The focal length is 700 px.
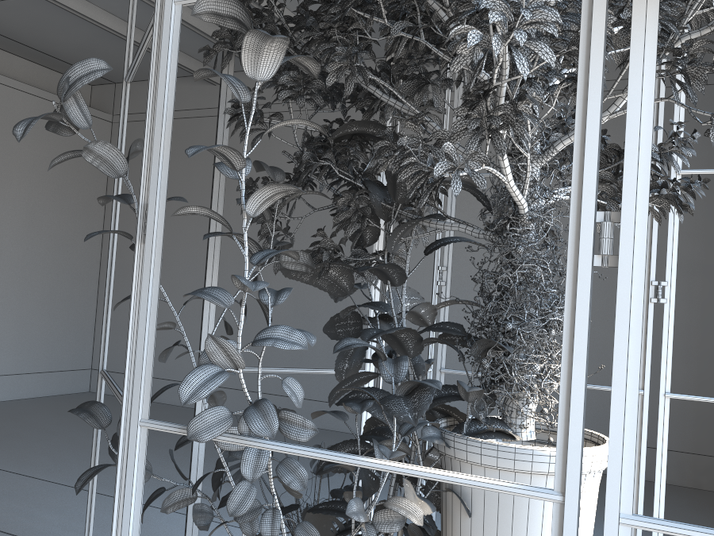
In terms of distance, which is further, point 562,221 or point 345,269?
point 562,221

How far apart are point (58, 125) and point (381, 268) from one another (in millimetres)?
1135

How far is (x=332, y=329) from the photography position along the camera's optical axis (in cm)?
293

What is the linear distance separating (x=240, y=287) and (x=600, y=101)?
842 millimetres

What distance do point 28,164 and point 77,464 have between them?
449 centimetres

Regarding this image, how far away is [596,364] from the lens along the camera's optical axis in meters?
6.89

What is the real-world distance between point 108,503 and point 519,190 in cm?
389

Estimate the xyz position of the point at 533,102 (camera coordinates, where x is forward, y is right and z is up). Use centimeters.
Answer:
(178, 45, 42)

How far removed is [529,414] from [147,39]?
66.8 inches

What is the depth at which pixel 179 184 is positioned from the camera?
9.30 metres

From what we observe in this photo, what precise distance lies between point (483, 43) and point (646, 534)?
4.61 meters

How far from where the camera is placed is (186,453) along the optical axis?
21.2ft

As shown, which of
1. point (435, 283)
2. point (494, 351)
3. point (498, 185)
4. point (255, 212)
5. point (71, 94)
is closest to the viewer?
point (255, 212)

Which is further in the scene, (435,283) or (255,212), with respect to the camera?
(435,283)

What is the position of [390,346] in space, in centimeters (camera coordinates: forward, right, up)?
(250, 12, -28)

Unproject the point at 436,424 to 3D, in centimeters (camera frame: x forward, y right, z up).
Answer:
(215, 24, -48)

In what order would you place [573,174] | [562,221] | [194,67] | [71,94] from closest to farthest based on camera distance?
[573,174] < [71,94] < [562,221] < [194,67]

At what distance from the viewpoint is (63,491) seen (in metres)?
4.99

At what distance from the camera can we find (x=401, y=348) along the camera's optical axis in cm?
249

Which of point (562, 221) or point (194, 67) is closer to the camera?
point (562, 221)

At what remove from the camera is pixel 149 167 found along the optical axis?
1909 mm

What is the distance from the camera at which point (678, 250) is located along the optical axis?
21.8 ft

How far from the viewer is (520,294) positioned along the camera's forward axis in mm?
2245
